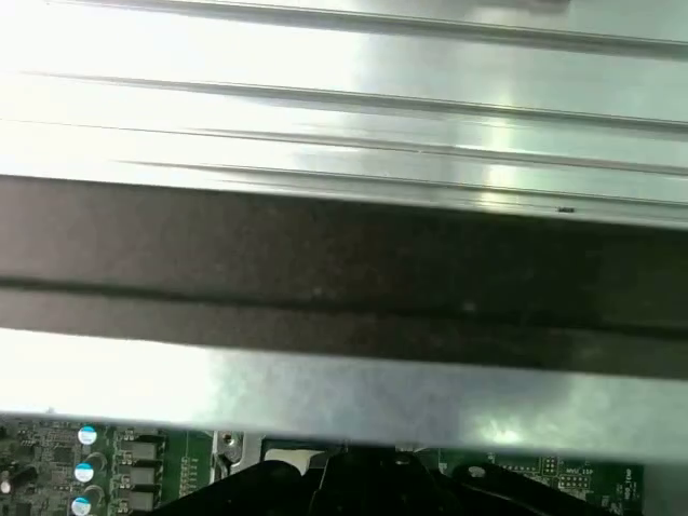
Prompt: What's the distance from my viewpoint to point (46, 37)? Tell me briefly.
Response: Around 204 mm.

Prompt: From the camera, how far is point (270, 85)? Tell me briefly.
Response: About 206 mm from the camera.

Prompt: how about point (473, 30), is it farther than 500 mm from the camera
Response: No.

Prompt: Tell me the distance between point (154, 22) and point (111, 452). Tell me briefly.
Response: 198 mm or so.

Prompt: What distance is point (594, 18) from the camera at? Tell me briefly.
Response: Estimated at 209 mm.

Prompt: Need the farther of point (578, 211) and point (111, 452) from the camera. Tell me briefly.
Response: point (578, 211)

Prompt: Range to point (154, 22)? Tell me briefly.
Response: Somewhere near 205 mm.

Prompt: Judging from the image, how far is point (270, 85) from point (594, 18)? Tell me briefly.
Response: Straight line: 161 mm.

